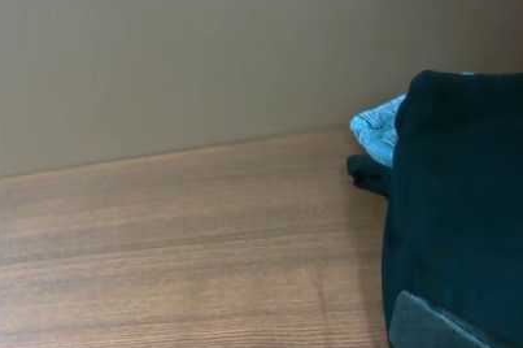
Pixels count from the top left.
What distance is the black garment located at (502, 186) from the camera at (m)? Leave out the unit.
0.358
Horizontal alignment with the black garment located at (502, 186) requires moving which way, left or right?
right
